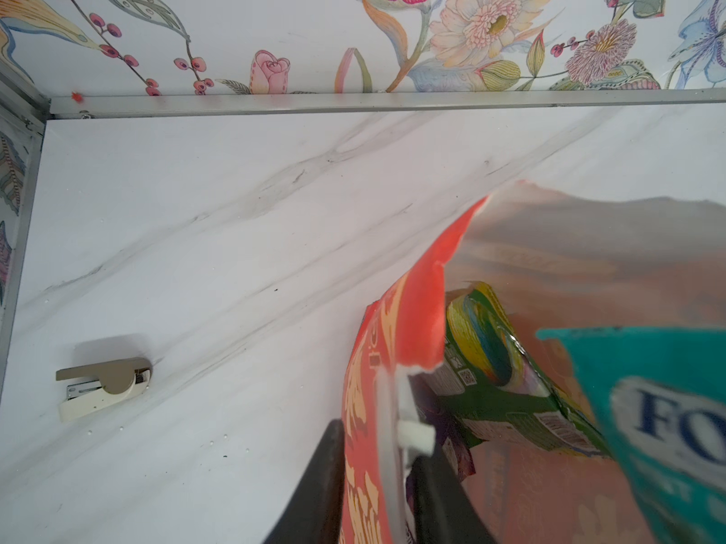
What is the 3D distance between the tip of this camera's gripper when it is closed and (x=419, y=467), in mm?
22

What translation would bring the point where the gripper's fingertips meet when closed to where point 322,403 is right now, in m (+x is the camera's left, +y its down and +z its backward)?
(0.043, 0.070, -0.204)

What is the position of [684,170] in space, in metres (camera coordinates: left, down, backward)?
(-0.451, -0.133, -0.400)

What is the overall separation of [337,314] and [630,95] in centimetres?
53.1

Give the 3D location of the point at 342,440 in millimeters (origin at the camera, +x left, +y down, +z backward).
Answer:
(6, 47, -92)

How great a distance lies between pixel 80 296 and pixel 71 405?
0.316 ft

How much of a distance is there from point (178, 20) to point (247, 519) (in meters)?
0.448

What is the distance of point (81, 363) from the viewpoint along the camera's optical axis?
0.970ft

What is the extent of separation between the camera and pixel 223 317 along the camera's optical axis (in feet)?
1.026

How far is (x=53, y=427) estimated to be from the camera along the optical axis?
0.283 metres

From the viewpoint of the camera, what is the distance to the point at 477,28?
347 millimetres

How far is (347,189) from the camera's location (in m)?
0.354

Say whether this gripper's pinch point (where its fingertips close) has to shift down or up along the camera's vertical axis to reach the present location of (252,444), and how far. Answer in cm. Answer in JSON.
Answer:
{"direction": "down", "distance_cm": 9.9}

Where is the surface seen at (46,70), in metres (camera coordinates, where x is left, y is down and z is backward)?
(0.341, -0.205, -0.345)

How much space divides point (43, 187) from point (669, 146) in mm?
776

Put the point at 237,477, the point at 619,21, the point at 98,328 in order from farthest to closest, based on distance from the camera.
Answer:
the point at 619,21 > the point at 98,328 > the point at 237,477

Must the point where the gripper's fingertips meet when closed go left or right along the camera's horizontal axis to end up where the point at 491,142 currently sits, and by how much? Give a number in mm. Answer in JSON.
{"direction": "right", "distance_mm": 162}

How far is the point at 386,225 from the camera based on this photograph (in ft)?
1.138

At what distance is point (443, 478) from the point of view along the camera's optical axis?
0.230ft

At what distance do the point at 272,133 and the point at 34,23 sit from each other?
227mm

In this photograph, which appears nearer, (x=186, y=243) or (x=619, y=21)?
(x=186, y=243)

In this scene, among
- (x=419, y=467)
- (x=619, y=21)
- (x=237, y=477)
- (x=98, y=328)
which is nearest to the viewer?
(x=419, y=467)

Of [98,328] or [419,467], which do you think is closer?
[419,467]

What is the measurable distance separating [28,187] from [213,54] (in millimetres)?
231

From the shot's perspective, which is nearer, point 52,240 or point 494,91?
point 52,240

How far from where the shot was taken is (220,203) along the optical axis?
1.117 feet

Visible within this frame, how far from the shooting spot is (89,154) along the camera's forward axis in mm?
345
